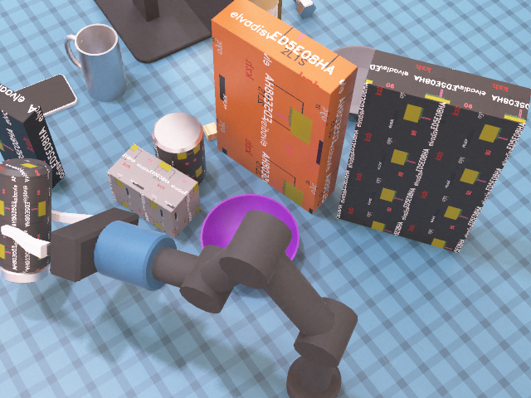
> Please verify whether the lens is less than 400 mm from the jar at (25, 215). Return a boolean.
false
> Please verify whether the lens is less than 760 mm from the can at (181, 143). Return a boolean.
false
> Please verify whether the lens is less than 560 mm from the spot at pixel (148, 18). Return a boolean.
false
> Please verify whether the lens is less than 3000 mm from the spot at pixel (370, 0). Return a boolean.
true
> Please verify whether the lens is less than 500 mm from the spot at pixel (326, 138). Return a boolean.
false
